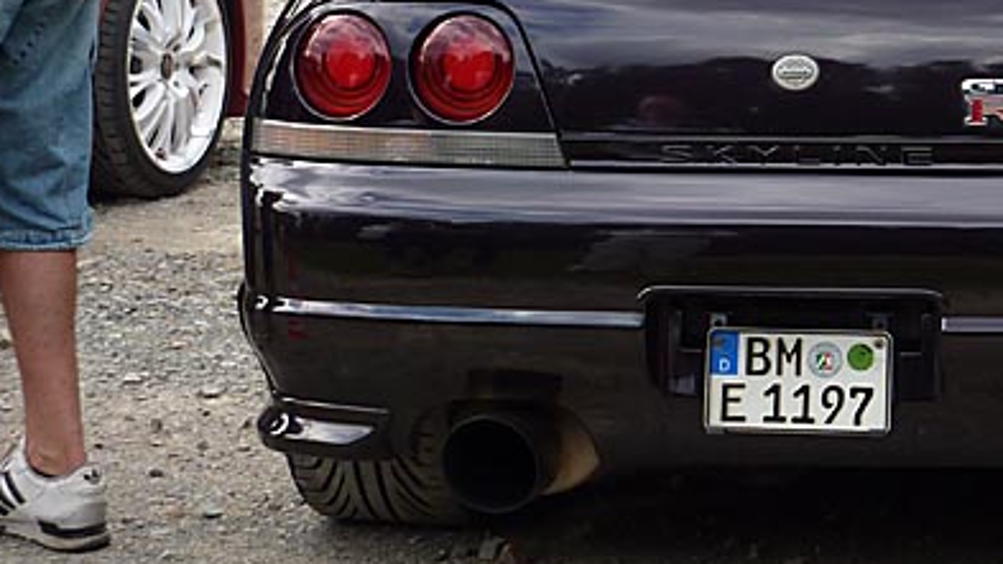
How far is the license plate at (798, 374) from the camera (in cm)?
548.0
